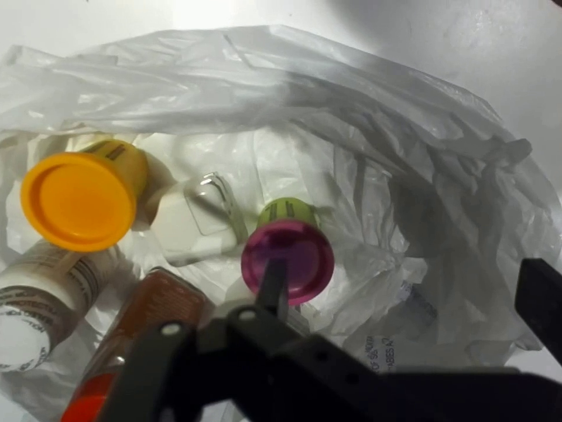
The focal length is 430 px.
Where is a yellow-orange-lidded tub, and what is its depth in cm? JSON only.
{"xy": [82, 200], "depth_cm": 21.2}
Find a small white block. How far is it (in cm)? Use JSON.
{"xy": [196, 219], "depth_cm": 24.5}
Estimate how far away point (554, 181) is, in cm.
28.9
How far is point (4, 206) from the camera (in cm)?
24.7
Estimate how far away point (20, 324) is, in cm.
19.9
